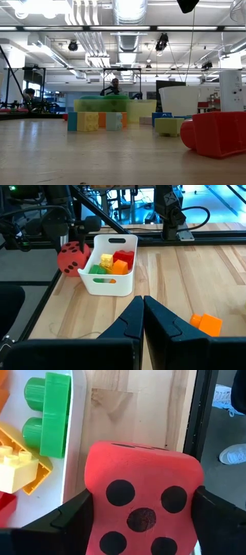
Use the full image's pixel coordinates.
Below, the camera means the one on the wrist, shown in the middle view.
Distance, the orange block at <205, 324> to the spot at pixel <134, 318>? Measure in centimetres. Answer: 31.1 centimetres
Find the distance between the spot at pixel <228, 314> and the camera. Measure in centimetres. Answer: 37.5 centimetres
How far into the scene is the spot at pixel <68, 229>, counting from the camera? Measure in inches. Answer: 14.8 inches
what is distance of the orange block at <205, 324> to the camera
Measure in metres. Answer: 0.329 metres
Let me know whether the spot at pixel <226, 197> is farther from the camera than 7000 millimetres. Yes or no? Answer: no
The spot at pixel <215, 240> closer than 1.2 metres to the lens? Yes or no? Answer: yes
